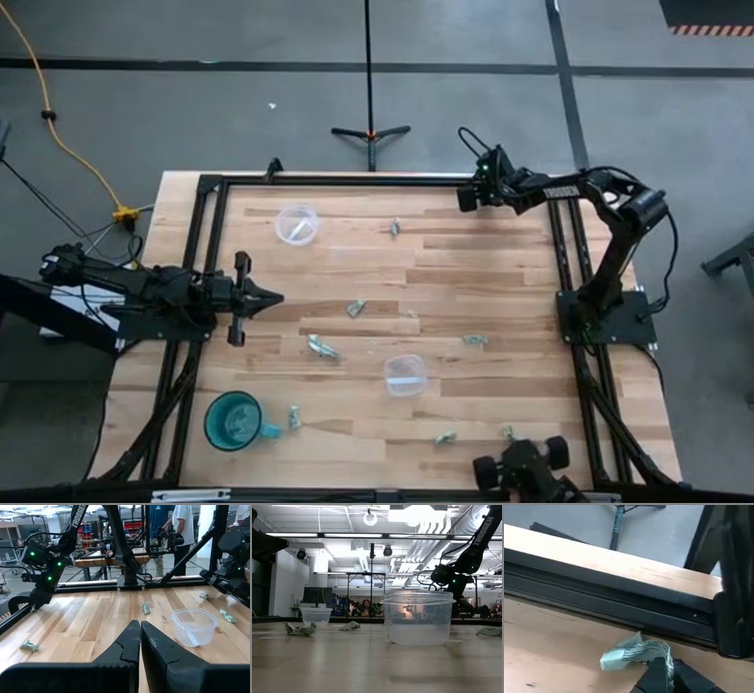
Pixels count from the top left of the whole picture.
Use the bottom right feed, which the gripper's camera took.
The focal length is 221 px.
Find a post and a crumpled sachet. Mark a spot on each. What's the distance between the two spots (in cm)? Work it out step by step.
Post: at (743, 580), depth ≈ 7.9 cm
Crumpled sachet: at (631, 653), depth ≈ 10.4 cm
Gap in the image plane ≈ 5.1 cm
Depth gap = 10.4 - 7.9 = 2.5 cm
Distance = √(gap in the image plane² + depth gap²) = √(5.1² + 2.5²) = 5.7 cm
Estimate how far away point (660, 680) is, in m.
0.080
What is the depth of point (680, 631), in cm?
10.3
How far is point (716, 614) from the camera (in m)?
0.088
